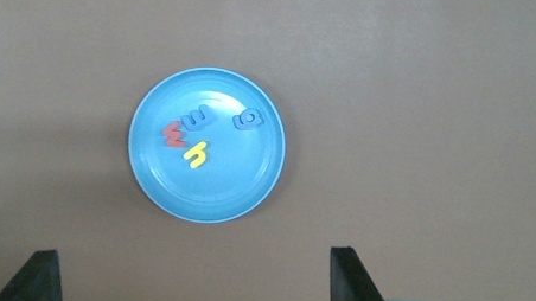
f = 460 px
How far is the blue plate seen at <206, 133> in front of your fingers, counting only the direction they point, in m? 0.429 meters
